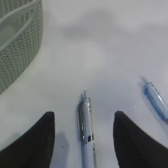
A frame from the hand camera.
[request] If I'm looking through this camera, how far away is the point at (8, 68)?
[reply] Approximately 18.1cm.
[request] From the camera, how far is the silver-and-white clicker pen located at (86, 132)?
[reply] Around 19.1cm.
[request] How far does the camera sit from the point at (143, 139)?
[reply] 8.4cm from the camera.
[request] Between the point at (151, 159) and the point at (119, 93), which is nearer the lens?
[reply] The point at (151, 159) is closest.
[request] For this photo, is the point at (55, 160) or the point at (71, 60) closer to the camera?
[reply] The point at (55, 160), it seems.
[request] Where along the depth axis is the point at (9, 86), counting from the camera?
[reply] It's about 21.8cm away.
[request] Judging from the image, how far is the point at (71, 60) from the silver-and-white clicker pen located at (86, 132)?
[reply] roughly 10.5cm
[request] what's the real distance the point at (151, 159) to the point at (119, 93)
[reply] It's about 16.1cm.
